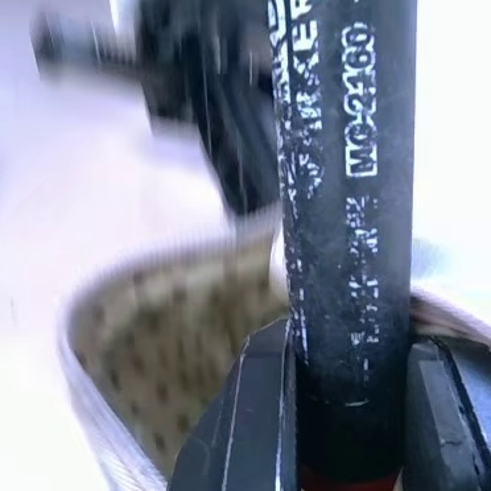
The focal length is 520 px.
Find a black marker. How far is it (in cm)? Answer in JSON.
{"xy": [339, 21], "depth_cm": 6.3}
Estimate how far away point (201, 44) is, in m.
0.164
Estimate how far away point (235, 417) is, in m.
0.066
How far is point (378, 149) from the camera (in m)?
0.067
